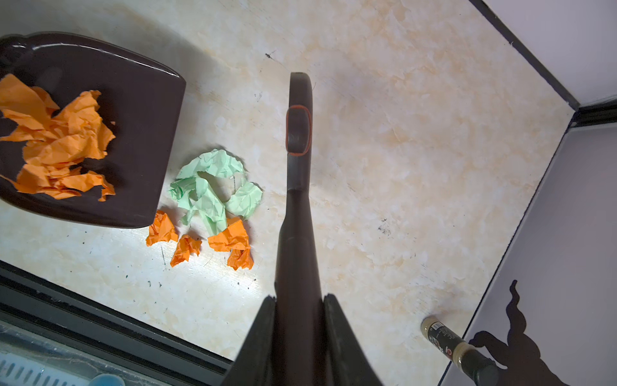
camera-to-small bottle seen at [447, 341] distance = 35.4 centimetres
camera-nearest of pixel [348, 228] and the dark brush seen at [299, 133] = the dark brush seen at [299, 133]
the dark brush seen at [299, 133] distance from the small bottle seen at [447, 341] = 41.7 centimetres
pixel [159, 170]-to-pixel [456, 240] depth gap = 14.0 centimetres
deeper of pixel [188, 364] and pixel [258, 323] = pixel [188, 364]
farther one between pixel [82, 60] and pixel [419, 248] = pixel [419, 248]
